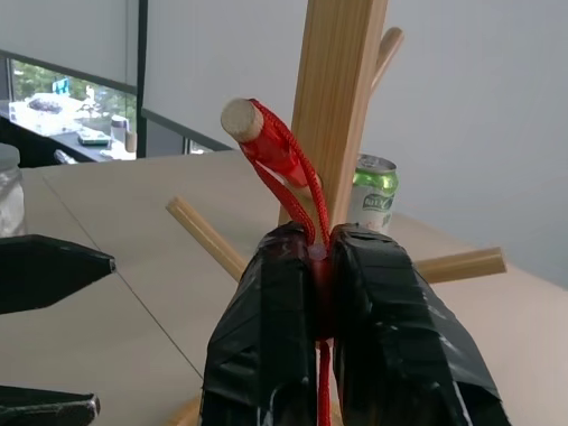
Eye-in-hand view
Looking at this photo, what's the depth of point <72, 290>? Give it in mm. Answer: 158
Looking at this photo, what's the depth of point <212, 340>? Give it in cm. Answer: 6.5
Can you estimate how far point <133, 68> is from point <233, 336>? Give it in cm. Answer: 119.3
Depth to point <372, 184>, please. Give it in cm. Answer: 36.5
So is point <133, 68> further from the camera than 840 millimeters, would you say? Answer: Yes.
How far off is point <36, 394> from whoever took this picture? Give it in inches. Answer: 4.1
